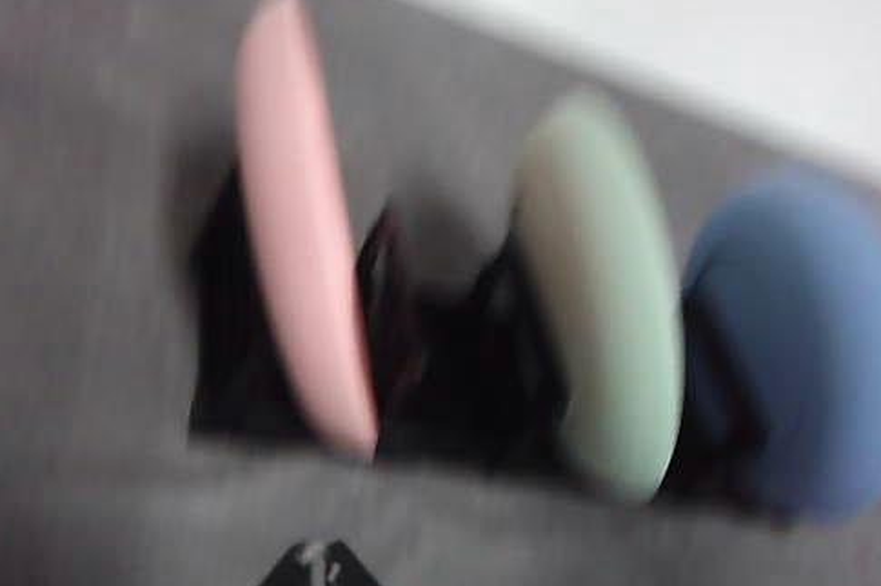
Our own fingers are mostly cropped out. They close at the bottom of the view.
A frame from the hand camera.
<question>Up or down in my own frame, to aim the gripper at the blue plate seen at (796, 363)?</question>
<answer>down</answer>
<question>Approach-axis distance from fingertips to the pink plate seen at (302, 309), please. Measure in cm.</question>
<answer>17.1 centimeters</answer>
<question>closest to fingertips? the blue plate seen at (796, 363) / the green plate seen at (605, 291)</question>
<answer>the green plate</answer>
